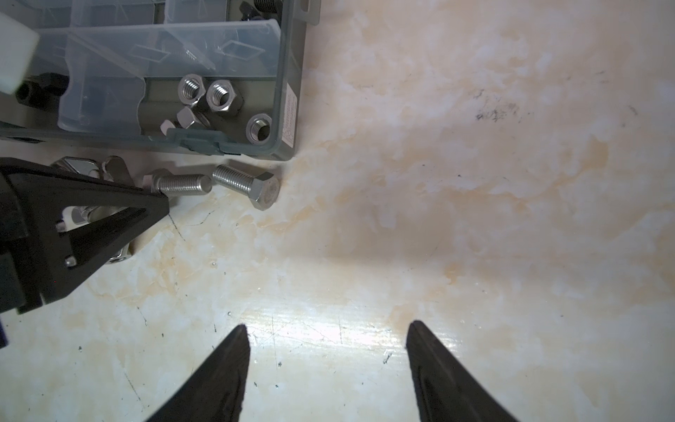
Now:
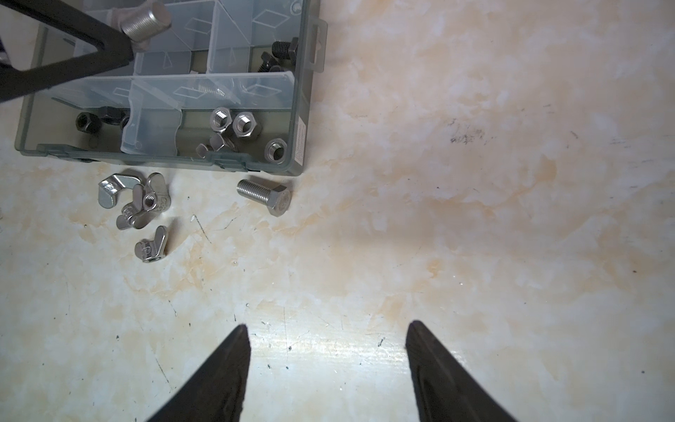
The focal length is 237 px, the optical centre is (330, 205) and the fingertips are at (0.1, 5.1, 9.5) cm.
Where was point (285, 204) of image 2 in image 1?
[273, 195]
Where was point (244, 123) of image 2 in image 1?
[220, 95]
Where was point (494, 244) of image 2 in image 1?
[526, 245]
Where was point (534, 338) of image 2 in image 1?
[571, 357]
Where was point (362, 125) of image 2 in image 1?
[367, 97]
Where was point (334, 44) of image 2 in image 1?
out of view
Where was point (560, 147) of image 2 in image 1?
[614, 125]
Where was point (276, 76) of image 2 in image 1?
[256, 27]
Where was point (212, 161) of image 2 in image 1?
[177, 141]
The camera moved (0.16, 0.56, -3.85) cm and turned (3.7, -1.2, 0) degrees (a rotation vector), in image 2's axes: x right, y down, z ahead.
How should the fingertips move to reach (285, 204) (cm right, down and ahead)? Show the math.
Match in image 1: (273, 195)
Lens distortion: small
Corrected for the turn = (273, 195) rotated by (-3.7, 1.2, 0) degrees = (278, 210)
Parallax in x = 278 − 285 = -7 px, too small to triangulate
Depth by eye ≈ 22.3 cm
Right of the camera = (x − centre x) × depth ÷ focal length = (285 − 330) × 22.3 ÷ 237 = -4.2 cm
Down from the camera = (y − centre y) × depth ÷ focal length = (204 − 205) × 22.3 ÷ 237 = -0.1 cm
From the fingertips = (right, down, depth) − fingertips = (-4.2, -0.1, 22.3) − (0.1, 5.1, 9.5) = (-4.3, -5.2, 12.8) cm
Would the fingertips close on that exact spot? no
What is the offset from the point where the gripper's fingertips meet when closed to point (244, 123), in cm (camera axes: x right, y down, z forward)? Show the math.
Match in image 1: (220, 95)
Lens distortion: small
Corrected for the turn = (220, 95) rotated by (-3.7, 1.2, 0) degrees = (229, 114)
Parallax in x = 229 − 244 = -15 px
Pixels from centre = 229 − 330 = -101 px
Depth = (focal length × move right − pixels from centre × move ahead) ÷ parallax = (237 × 0.16 − (-101) × (-3.85)) ÷ (-15) = (37.92 − 388.85) ÷ (-15) = -350.93 ÷ (-15) = 23.4 cm
Right of the camera ≈ -8.6 cm
Down from the camera ≈ -7.6 cm
From the fingertips = (right, down, depth) − fingertips = (-8.6, -7.6, 23.4) − (0.1, 5.1, 9.5) = (-8.7, -12.7, 13.9) cm
Would the fingertips close on that exact spot? no
